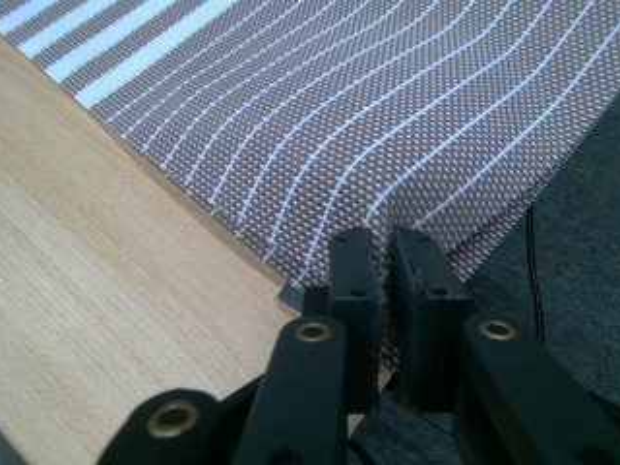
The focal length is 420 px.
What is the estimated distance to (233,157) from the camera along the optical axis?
14.0 cm

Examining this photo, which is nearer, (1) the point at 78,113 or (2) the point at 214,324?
(2) the point at 214,324

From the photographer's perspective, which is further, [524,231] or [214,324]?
[524,231]

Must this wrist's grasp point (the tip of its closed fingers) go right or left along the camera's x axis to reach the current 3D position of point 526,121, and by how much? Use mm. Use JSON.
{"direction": "right", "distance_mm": 53}

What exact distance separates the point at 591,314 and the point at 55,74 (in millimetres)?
849

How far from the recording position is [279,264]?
4.73 inches

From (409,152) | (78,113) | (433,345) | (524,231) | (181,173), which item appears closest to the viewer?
(433,345)

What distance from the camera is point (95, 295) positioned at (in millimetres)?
139

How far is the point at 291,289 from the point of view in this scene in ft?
0.384

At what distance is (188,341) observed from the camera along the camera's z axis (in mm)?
129

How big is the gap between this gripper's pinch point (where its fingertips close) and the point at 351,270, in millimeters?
29

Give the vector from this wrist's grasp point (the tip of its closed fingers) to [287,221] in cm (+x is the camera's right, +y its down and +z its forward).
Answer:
(-2.4, -1.2, 1.0)

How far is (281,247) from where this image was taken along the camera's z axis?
0.393ft

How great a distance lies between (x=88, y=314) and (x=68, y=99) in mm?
94

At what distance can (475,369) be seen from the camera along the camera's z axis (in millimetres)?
62

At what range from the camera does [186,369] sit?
0.125 meters

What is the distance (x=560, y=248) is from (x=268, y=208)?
82.1 cm

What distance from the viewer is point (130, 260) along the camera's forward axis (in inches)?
5.62

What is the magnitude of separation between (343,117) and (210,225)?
0.057 metres

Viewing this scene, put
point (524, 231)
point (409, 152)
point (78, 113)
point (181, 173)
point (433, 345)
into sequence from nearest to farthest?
point (433, 345) → point (409, 152) → point (181, 173) → point (78, 113) → point (524, 231)

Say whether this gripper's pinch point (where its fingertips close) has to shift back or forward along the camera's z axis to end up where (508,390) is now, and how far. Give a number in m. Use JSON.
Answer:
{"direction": "back", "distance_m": 0.057}

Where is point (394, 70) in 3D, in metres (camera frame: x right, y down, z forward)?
(0.032, -0.062, 0.159)

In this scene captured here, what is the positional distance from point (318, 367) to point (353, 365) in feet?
0.056

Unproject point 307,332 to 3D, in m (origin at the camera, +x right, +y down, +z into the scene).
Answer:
(0.000, 0.017, 0.070)

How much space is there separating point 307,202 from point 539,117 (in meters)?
0.083

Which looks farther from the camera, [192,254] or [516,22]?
[516,22]

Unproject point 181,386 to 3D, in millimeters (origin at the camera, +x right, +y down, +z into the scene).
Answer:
(-37, 44, 124)
